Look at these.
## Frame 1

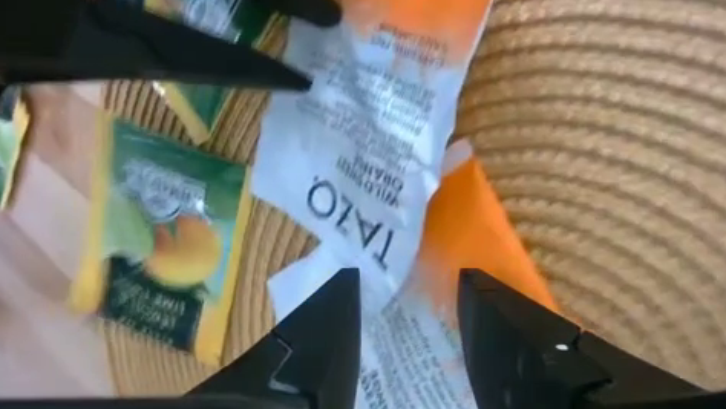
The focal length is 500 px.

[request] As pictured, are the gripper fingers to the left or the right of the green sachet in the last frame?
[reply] right
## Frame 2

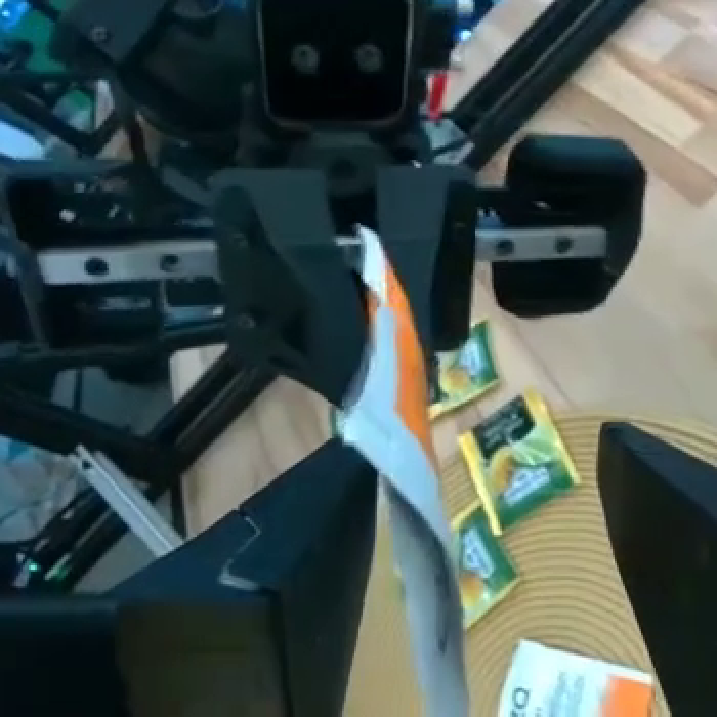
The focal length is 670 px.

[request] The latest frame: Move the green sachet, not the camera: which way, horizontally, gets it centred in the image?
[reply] left
